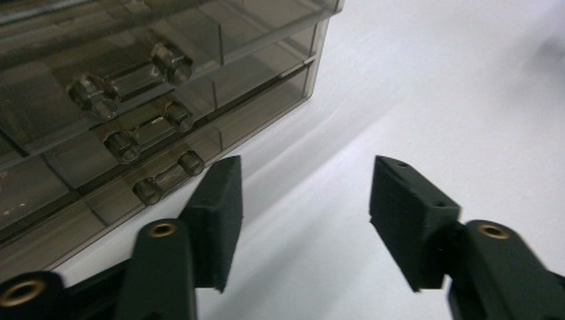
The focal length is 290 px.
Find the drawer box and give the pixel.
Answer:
[133, 100]

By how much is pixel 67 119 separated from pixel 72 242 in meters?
0.073

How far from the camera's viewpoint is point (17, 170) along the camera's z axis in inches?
3.71

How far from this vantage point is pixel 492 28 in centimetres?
30.8

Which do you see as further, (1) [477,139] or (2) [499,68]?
(2) [499,68]

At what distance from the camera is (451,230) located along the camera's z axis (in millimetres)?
70

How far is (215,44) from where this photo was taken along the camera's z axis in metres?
0.118

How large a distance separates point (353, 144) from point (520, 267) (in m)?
0.148

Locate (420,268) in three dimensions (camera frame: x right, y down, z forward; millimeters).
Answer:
(35, 27, 73)

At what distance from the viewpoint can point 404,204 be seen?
0.079m

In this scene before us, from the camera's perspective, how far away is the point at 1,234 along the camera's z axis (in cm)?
10.5

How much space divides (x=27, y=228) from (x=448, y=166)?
0.756 feet

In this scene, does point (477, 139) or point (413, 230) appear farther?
point (477, 139)

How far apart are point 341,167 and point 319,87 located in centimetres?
7.5

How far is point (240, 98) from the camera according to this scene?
0.513ft

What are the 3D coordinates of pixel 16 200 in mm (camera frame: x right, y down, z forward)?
(-93, 14, 101)

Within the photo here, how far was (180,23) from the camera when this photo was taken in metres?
0.102
